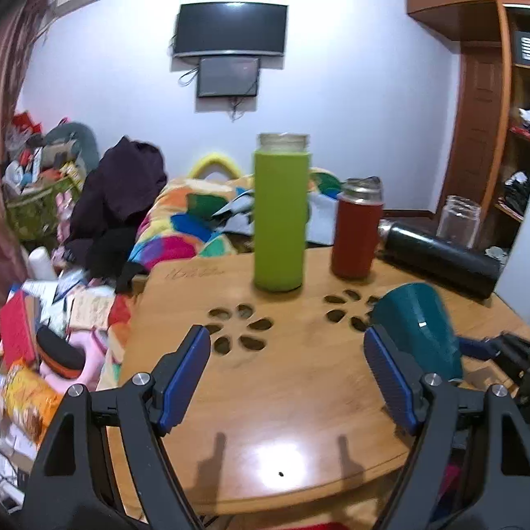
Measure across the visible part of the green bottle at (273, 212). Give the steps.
Real size ≈ 5.7 cm
Opposite edges: (254, 212), (307, 213)
Size in pixels = √((307 − 254)² + (213 − 212)²) = 53 px
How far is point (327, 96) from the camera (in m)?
1.520
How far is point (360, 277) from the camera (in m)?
0.329
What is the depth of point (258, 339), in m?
0.232
